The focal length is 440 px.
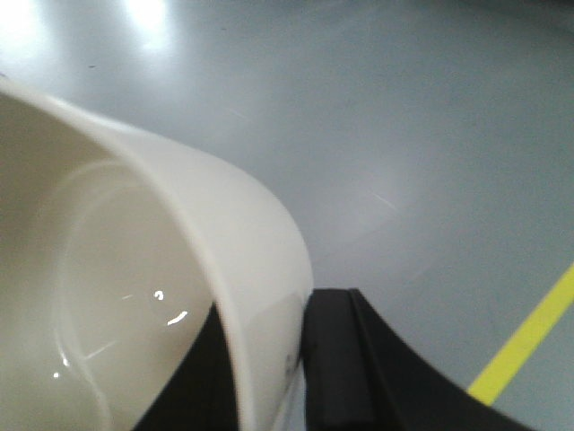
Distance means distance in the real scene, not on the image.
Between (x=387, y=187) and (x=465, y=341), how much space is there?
0.541 meters

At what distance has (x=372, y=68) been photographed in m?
1.923

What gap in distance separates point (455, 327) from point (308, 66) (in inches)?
49.95

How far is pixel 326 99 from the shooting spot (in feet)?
5.952

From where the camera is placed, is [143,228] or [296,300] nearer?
[296,300]

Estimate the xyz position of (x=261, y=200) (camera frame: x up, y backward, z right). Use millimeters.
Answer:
(0, -133, -7)

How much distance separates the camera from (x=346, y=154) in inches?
62.61

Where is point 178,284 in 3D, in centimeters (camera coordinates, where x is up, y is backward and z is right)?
(-3.2, -16.7, -4.0)

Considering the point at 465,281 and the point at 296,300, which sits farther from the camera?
the point at 465,281

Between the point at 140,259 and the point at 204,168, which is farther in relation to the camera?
the point at 140,259

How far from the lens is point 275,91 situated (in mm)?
1879

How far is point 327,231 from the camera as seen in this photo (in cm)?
139.0

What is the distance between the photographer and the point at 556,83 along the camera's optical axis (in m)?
1.785

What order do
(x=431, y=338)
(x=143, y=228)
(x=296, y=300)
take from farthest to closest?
(x=431, y=338) > (x=143, y=228) > (x=296, y=300)

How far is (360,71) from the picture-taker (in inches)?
75.47

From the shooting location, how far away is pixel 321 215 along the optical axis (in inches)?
56.21

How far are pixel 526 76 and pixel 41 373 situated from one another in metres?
2.058

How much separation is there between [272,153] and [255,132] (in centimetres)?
14.3

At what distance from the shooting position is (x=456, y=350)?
1163 millimetres

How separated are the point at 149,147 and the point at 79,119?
16mm

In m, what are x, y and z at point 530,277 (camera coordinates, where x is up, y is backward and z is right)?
(-0.224, -1.278, 0.704)

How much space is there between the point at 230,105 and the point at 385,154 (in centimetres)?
68.0

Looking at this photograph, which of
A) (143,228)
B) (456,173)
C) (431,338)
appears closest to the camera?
(143,228)
